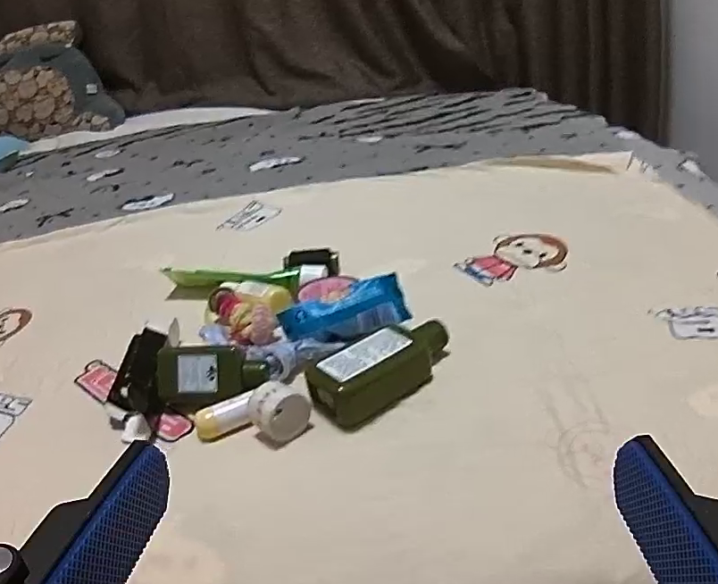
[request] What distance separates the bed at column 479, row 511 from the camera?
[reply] 28 centimeters
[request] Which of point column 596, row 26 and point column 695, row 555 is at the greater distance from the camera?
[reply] point column 596, row 26
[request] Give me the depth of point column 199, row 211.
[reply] 75 centimeters
